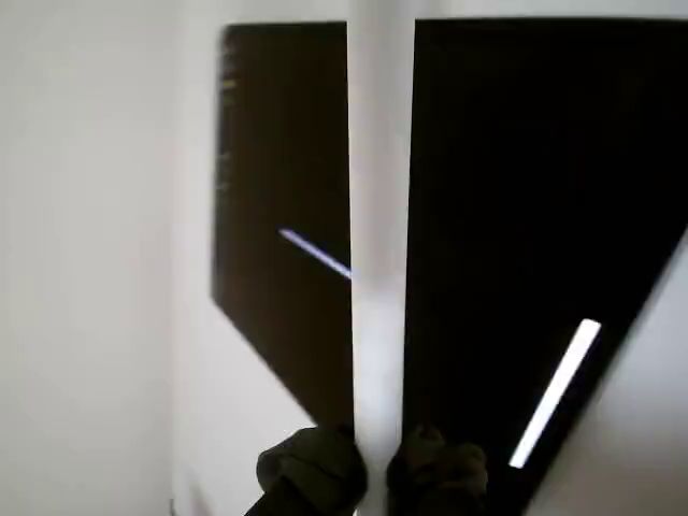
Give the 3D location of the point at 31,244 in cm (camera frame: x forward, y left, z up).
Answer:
(39.5, 29.8, 4.0)

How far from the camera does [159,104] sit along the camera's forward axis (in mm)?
387

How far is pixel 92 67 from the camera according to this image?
353mm

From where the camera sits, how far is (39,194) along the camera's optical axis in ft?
1.239

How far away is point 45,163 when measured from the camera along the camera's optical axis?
369 mm

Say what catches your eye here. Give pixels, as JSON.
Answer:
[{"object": "pencil", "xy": [381, 216]}, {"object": "iPad", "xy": [505, 194]}]

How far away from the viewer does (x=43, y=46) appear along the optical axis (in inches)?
12.84

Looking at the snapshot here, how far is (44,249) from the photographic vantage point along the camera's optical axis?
1.327 ft

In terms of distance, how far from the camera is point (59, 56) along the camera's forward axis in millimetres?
336

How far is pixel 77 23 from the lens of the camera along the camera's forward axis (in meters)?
0.332
